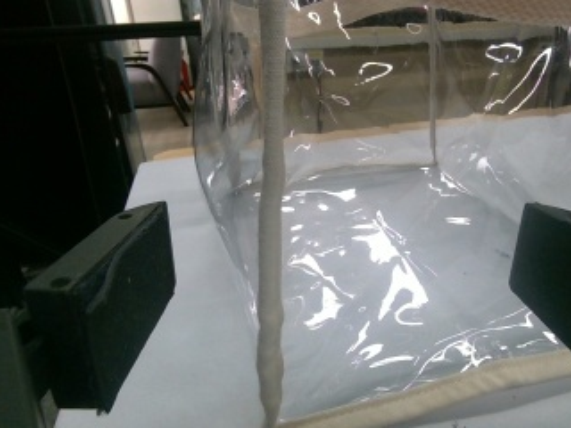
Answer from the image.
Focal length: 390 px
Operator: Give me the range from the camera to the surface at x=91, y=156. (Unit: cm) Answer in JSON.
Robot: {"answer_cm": 110.6}
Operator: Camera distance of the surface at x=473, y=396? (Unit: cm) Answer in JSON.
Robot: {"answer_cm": 16.1}
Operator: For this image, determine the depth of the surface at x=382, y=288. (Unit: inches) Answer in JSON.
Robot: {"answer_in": 9.1}
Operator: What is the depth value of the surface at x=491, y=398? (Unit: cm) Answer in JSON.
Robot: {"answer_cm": 16.2}
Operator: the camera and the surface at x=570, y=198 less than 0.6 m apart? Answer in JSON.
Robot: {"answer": true}
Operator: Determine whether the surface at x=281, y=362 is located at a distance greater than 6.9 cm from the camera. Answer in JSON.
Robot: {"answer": true}
